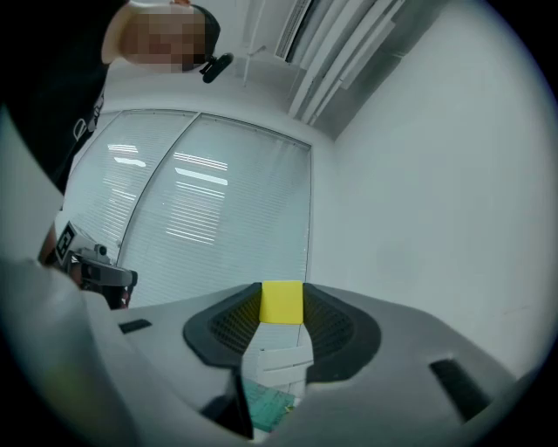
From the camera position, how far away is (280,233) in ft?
2.577

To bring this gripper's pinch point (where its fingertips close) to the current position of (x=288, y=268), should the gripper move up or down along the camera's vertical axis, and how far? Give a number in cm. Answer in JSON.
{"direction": "down", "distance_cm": 21.2}

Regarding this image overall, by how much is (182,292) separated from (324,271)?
805 millimetres

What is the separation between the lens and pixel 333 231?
0.888m

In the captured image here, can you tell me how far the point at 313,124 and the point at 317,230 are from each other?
1.254m

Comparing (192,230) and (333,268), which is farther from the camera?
(333,268)

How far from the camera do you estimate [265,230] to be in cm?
76.4

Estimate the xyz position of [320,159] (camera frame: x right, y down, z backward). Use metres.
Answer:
(0.369, -0.578, -1.112)

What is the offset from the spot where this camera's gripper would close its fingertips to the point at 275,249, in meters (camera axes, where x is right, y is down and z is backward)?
(-0.023, 0.102, -0.636)

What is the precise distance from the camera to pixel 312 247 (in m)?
0.794

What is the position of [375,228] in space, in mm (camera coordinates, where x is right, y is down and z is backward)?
(557, 36, -672)

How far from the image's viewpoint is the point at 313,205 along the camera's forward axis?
0.903 m

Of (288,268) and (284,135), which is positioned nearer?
(288,268)

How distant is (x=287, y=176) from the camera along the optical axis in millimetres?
955

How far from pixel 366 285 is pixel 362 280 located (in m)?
0.040

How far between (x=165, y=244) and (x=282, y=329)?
2.576ft

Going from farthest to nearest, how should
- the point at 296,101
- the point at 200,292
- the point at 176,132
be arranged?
1. the point at 296,101
2. the point at 176,132
3. the point at 200,292

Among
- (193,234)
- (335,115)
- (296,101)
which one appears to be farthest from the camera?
(335,115)

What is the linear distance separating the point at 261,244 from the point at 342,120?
63.12 inches

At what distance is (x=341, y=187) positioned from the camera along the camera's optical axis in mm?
1066

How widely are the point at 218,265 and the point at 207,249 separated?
103mm

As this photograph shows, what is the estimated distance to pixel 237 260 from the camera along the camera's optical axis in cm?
66.1

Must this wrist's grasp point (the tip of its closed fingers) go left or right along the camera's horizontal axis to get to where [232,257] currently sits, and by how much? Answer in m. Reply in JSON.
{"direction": "left", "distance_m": 0.246}

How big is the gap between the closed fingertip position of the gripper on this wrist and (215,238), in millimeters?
653

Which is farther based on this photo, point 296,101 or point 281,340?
point 296,101

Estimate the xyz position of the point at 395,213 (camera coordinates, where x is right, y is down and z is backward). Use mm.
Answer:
(607, -46, -561)

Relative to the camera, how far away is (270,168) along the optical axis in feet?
3.059
